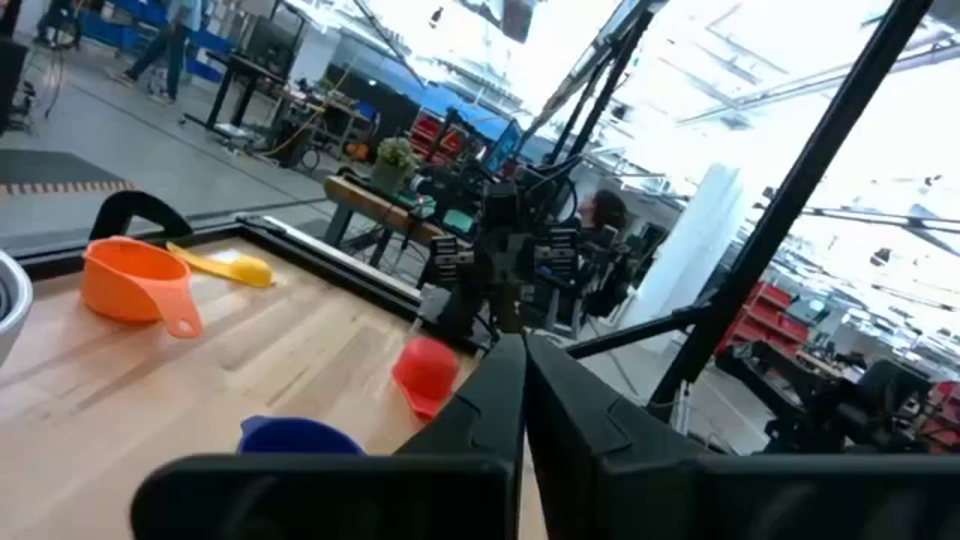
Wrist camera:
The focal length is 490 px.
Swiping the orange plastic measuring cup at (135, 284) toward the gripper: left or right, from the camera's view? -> Right
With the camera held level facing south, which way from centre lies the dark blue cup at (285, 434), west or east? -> East
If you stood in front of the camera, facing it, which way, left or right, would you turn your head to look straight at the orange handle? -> Right
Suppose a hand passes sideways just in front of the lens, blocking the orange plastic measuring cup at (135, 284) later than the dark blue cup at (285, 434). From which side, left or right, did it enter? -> Right
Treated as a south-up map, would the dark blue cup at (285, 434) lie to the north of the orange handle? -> Yes
